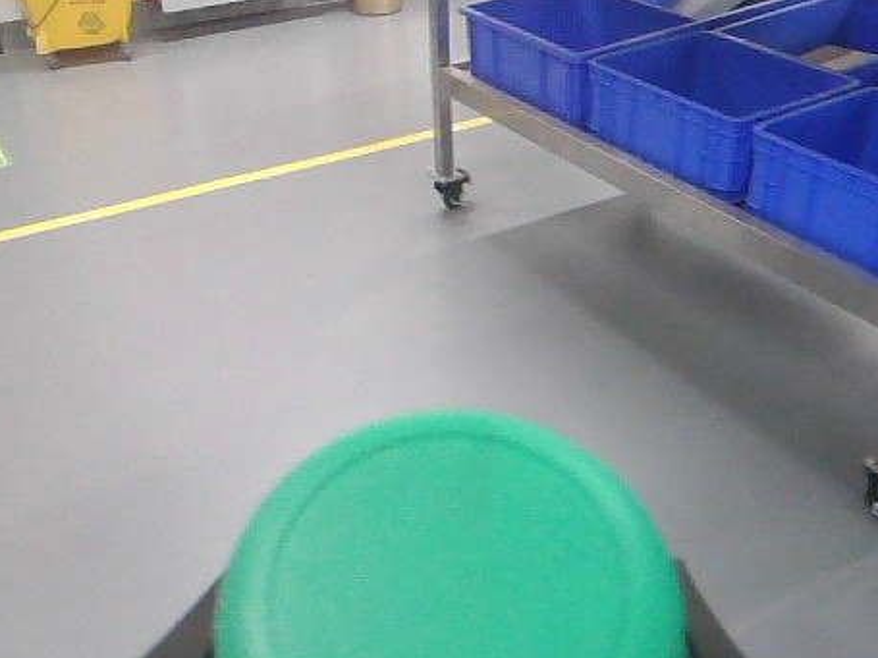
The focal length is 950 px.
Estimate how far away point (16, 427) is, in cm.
182.0
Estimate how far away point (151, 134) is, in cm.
306.2
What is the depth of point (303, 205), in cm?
261.1
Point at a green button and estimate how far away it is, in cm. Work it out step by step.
Pixel: (448, 624)
Endpoints: (215, 637), (684, 637)
Apparent size = 684 - 215 = 469 px
True size ≈ 3.8 cm
Distance from the camera = focal length · true size / apparent size = 950 · 3.8 / 469 = 7.7 cm
